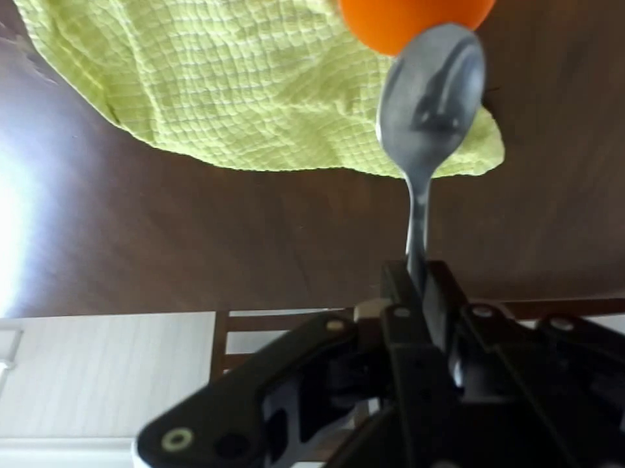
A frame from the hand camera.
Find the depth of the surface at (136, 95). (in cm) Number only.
38.6

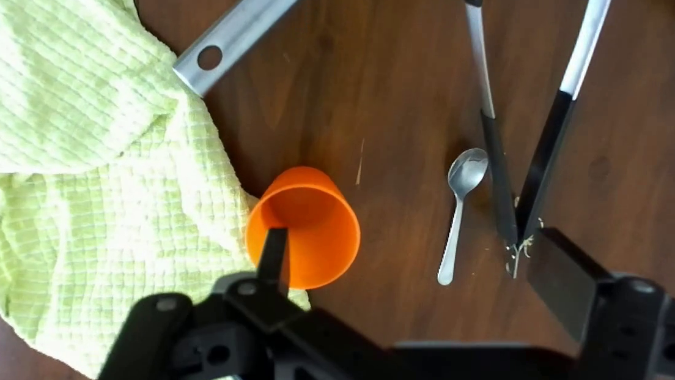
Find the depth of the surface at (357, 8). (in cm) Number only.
33.2

